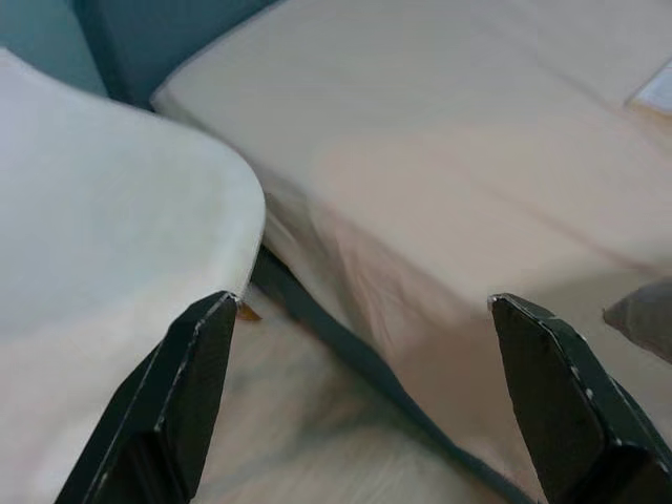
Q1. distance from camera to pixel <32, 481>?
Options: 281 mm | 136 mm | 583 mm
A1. 281 mm

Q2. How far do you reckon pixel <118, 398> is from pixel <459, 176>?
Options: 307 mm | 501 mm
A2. 501 mm

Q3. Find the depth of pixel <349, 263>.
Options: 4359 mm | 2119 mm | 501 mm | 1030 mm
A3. 501 mm

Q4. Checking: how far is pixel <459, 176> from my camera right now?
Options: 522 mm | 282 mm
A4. 522 mm

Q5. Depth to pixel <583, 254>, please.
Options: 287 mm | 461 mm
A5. 461 mm

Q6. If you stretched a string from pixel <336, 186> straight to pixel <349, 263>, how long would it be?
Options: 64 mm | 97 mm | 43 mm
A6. 97 mm

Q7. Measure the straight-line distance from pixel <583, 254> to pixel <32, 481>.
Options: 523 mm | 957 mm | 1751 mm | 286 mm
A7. 523 mm

